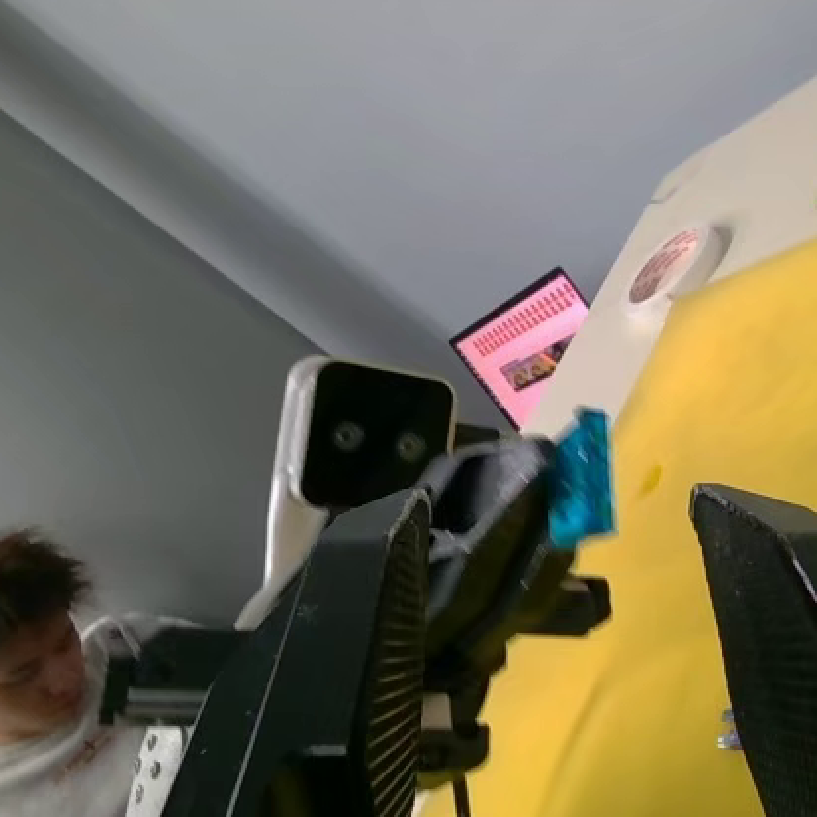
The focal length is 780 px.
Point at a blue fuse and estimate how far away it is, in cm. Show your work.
Position in the image: (580, 477)
Edge pixels: (581, 408), (581, 543)
Apparent size = 543 - 408 = 135 px
Real size: about 2.1 cm
Depth = focal length * real size / apparent size = 780 * 2.1 / 135 = 12.1 cm
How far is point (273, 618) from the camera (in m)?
0.07
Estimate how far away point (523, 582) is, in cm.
13.3
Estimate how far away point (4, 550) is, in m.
0.96
